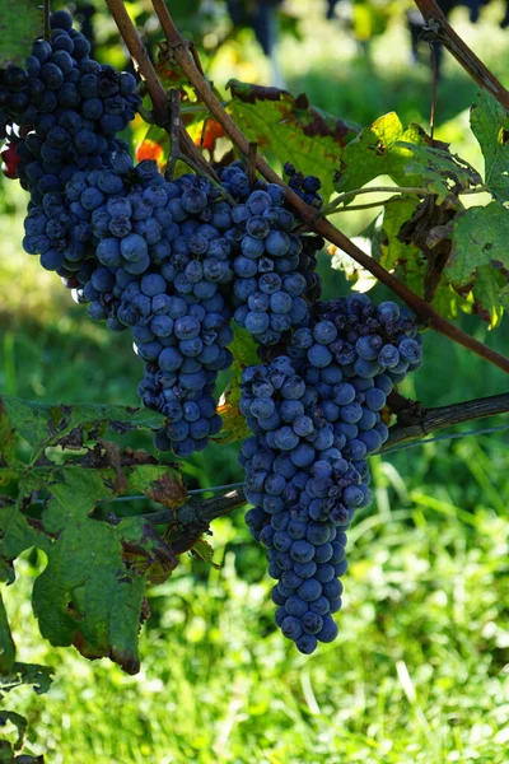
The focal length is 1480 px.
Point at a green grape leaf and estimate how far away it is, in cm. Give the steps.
Pixel: (401, 159)
Endpoints: (344, 152), (477, 175)
Apparent size = √((477 − 344)² + (175 − 152)²) = 135 px
Real size ≈ 7.5 cm
Distance from the camera = focal length × real size / apparent size = 1480 × 7.5 / 135 = 82.2 cm
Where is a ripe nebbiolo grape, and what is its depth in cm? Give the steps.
Pixel: (318, 451)
Endpoints: (283, 632), (354, 296)
Apparent size = √((354 − 283)² + (632 − 296)²) = 343 px
Real size ≈ 18.0 cm
Distance from the camera = focal length × real size / apparent size = 1480 × 18.0 / 343 = 77.7 cm
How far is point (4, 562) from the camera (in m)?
0.74
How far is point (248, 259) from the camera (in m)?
0.76
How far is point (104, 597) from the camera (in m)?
0.75
